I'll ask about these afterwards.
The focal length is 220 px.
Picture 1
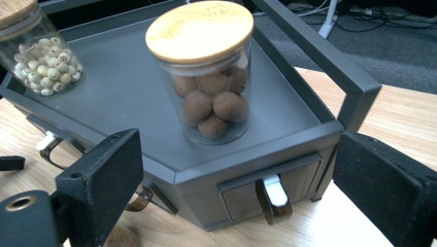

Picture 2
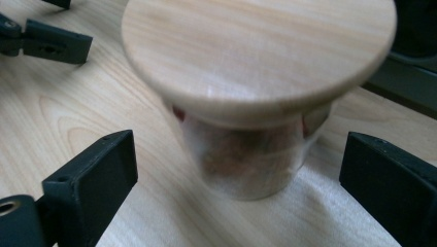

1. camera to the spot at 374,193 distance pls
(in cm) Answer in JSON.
{"estimate_cm": 7.5}
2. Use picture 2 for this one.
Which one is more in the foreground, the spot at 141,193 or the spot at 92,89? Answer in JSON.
{"estimate": "spot at 141,193"}
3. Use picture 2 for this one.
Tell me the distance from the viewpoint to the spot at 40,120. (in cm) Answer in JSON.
{"estimate_cm": 15.2}
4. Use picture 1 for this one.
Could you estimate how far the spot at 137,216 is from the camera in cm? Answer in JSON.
{"estimate_cm": 29.1}
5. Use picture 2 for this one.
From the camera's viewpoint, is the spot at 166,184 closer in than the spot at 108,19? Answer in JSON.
{"estimate": true}
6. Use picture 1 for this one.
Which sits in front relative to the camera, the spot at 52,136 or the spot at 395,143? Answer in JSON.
{"estimate": "spot at 52,136"}
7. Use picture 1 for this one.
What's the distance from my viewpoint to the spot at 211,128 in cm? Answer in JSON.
{"estimate_cm": 17.8}
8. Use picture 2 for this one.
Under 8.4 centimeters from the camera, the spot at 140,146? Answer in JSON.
{"estimate": false}
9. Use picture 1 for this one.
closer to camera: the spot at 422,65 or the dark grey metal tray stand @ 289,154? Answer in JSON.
{"estimate": "dark grey metal tray stand @ 289,154"}
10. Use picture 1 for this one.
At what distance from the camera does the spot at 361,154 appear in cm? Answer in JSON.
{"estimate_cm": 7.9}
